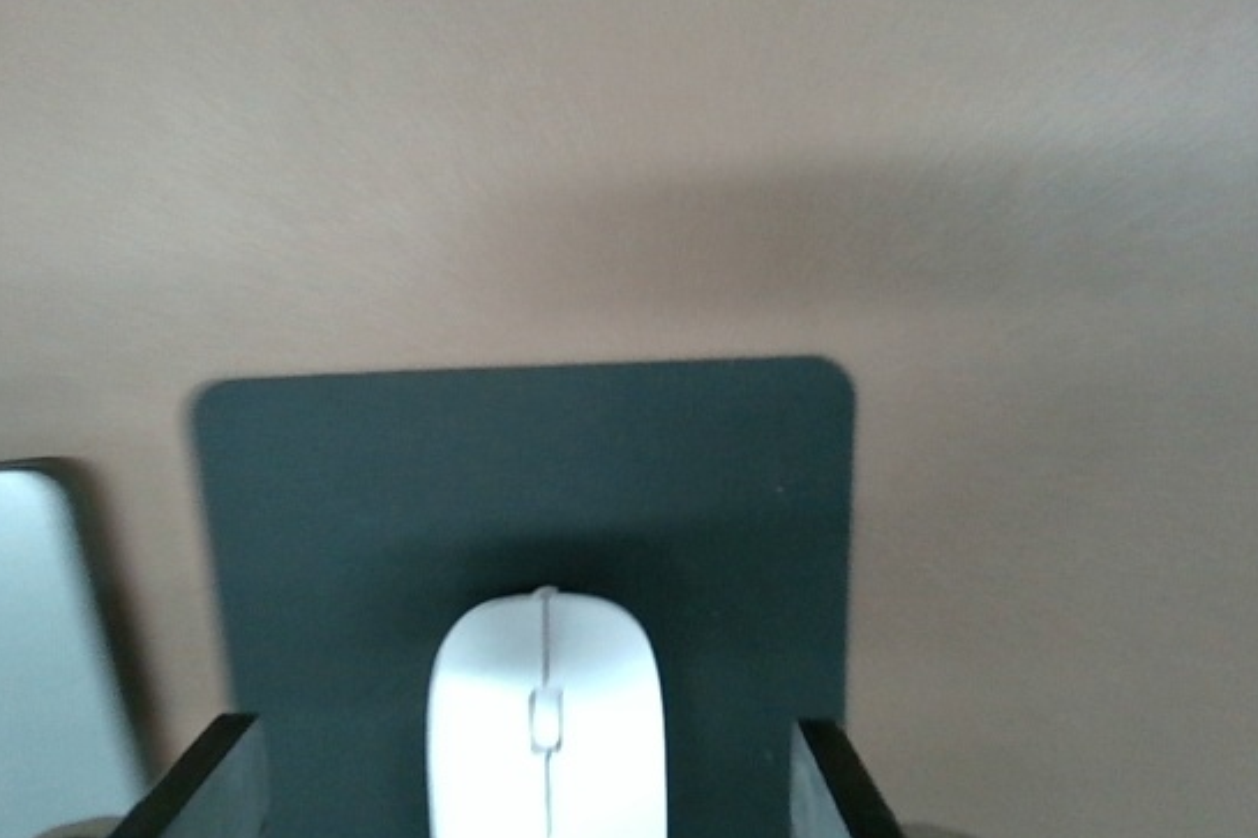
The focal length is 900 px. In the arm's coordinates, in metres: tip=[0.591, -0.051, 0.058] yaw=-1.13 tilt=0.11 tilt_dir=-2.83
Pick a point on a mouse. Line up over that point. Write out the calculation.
Mouse: pixel (545, 769)
Where the gripper would land: (542, 656)
Offset right in the image ≈ 0.000 m
Offset up in the image ≈ -0.029 m
Image right, in the arm's axes = (cos(yaw), sin(yaw)) = (cos(-1.13), sin(-1.13)) = (0.427, -0.904)
Image up, in the arm's axes = (-sin(yaw), cos(yaw)) = (0.904, 0.427)
Move = offset right × image right + offset up × image up = 0.000 × (0.427, -0.904) + (-0.029) × (0.904, 0.427) = (-0.026, -0.012) m
Target = tip + move = (0.591, -0.051) + (-0.026, -0.012) = (0.565, -0.063) m
Distance to move = √((-0.026)² + (-0.012)²) = 0.029 m
Lined up to begin with (within 0.02 m)? 0.029 ≥ 0.02, so no
